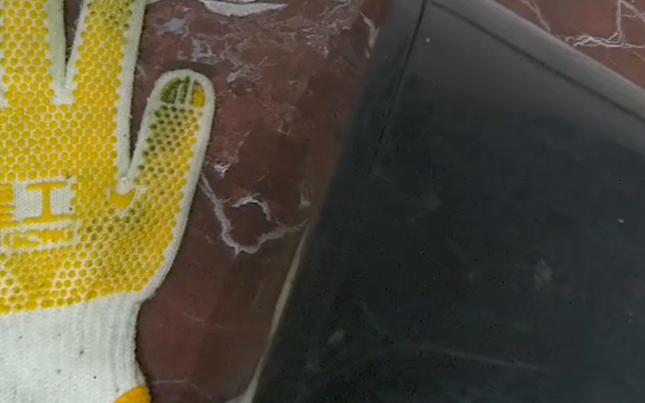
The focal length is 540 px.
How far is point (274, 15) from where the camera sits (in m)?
0.313

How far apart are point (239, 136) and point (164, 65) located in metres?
0.052

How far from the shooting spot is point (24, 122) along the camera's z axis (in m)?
0.275

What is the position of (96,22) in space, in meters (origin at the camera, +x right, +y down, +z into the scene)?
(-0.110, -0.084, 0.283)

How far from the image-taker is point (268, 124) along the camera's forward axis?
0.307 m

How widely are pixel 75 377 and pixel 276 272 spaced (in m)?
0.099

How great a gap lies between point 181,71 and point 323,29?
0.277 feet

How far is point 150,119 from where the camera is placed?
28.8 cm

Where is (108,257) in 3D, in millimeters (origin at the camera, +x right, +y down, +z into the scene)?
(-98, 23, 275)

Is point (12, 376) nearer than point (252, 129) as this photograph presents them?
Yes

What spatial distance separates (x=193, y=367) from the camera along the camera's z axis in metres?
0.288

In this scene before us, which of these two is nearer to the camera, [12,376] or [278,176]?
[12,376]

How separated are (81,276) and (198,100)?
9.5 centimetres

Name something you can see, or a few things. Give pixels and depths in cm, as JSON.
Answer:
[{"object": "yellow dotted glove", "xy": [15, 177], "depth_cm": 27.2}]

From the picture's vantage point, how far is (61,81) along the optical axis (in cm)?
28.0

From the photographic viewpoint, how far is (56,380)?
26.7cm

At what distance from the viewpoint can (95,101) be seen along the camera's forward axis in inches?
11.09
